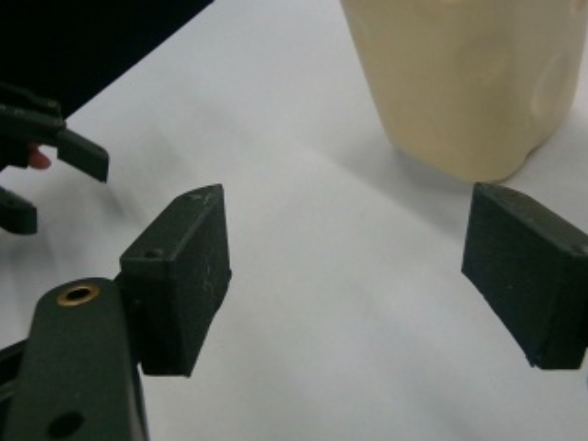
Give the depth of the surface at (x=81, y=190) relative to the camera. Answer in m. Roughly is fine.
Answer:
0.38 m, roughly.
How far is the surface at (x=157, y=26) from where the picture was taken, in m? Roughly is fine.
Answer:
About 1.05 m from the camera.
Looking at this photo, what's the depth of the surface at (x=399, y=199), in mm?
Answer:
Roughly 230 mm from the viewpoint.
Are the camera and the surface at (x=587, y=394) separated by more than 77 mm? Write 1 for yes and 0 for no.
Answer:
1
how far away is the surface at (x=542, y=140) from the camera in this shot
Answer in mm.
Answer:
Close to 202 mm.
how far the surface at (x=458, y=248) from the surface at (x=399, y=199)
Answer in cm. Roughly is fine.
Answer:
Roughly 5 cm.
